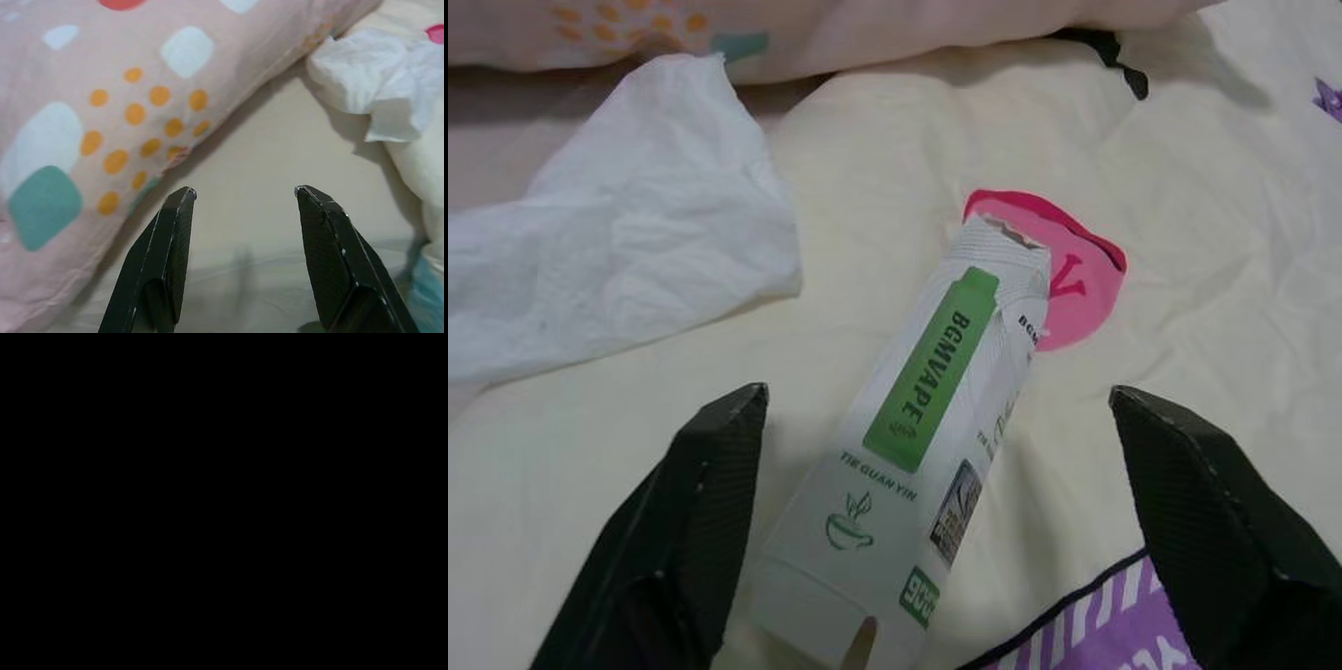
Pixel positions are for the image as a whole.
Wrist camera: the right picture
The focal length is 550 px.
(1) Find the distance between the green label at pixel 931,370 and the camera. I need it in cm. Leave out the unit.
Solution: 15.6
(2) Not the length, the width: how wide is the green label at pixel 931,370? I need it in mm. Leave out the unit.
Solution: 15
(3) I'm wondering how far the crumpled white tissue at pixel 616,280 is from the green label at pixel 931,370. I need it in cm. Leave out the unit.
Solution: 9.1
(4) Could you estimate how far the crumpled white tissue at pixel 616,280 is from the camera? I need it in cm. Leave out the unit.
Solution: 14.9
